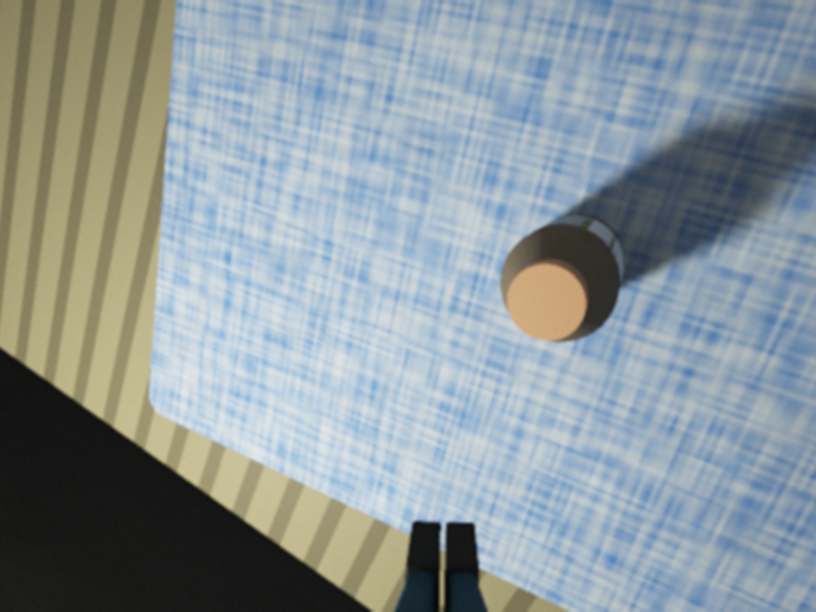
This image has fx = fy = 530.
What's the approach-axis offset to the bottle from the fingertips?
A. 0.269 m B. 0.093 m C. 0.055 m D. 0.159 m
B.
Is the spot at pixel column 345, row 179 at a distance of less than 0.6 m from the tips of the gripper fingers?
A. No B. Yes
B.
what sideways move puts the gripper in line with the bottle?
A. left by 0.043 m B. right by 0.043 m
B.
Relative to the gripper, how far over to the left or right is the spot at pixel column 206, row 332?
A. left by 0.188 m B. right by 0.188 m
A.
Point the gripper at the bottle: going by the camera picture, up or down?
A. up B. down
A.
